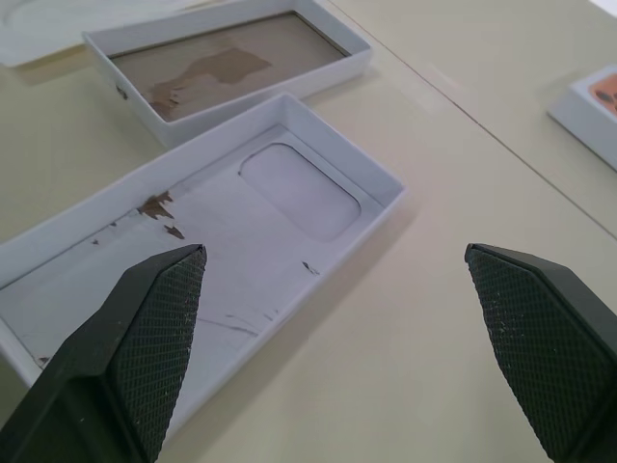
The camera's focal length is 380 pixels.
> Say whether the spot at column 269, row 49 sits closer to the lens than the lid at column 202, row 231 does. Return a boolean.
false
